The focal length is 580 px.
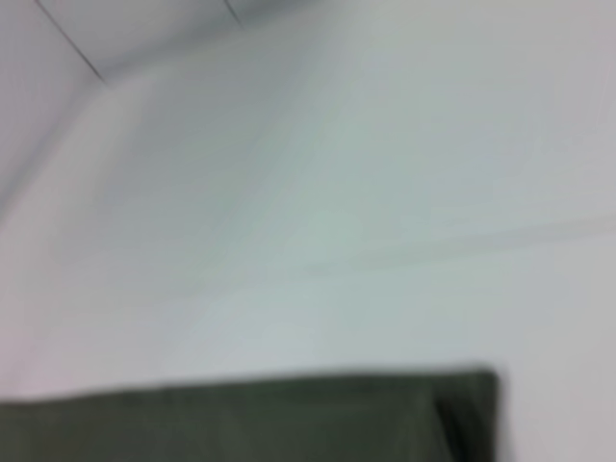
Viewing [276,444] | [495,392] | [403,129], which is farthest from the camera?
[403,129]

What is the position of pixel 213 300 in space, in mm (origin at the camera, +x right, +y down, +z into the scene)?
(-100, 68, 579)

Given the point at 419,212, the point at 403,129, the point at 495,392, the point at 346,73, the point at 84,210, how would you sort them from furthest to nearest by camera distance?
the point at 84,210, the point at 346,73, the point at 403,129, the point at 419,212, the point at 495,392

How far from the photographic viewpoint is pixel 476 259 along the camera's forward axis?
17.41 inches

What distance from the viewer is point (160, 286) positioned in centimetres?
64.9

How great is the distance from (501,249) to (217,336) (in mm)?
264

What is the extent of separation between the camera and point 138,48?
1153mm

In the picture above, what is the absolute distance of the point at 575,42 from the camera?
1.873ft

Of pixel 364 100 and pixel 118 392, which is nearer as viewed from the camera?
pixel 118 392

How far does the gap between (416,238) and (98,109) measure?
3.136ft

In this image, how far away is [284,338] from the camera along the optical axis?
1.603 ft

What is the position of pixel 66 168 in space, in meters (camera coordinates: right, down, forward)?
(-0.461, -0.119, 1.097)

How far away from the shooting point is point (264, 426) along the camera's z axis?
0.43 m

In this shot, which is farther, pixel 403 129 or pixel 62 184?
pixel 62 184

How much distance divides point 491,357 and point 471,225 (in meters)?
0.13

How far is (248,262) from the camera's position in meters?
0.59

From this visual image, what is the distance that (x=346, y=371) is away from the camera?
1.406ft

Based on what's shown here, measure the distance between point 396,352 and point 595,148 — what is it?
226 millimetres

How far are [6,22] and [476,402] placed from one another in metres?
1.09

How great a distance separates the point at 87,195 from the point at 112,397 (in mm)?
486

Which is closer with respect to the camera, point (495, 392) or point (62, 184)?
point (495, 392)

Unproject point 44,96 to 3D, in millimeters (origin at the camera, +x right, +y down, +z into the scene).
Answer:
(-520, -262, 1138)

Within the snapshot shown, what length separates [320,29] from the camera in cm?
92.7
